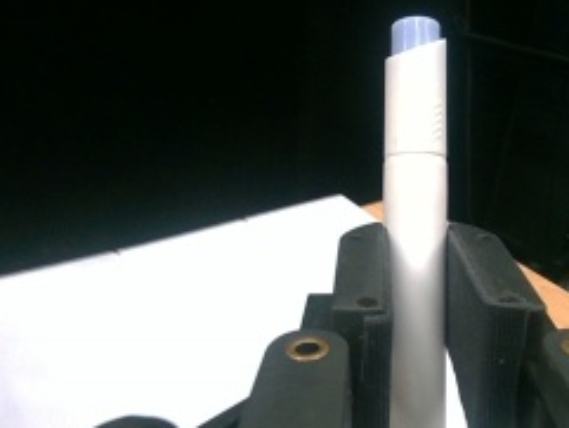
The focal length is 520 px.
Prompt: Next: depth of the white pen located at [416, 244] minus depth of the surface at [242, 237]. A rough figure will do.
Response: -431 millimeters

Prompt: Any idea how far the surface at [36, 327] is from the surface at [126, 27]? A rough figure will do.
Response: 566 millimeters

